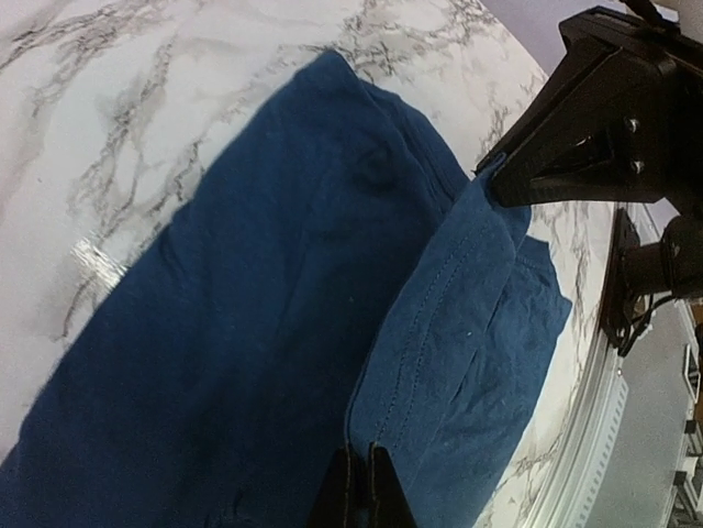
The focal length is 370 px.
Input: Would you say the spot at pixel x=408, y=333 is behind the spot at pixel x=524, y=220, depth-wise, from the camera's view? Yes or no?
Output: No
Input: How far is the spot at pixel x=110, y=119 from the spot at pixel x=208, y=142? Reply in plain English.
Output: Estimated: 59 millimeters.
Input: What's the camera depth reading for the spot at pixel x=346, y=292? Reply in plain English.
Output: Depth: 191 millimeters.
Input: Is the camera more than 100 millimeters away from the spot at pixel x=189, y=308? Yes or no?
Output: Yes
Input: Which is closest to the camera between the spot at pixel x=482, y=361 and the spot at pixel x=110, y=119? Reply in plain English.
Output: The spot at pixel x=110, y=119.
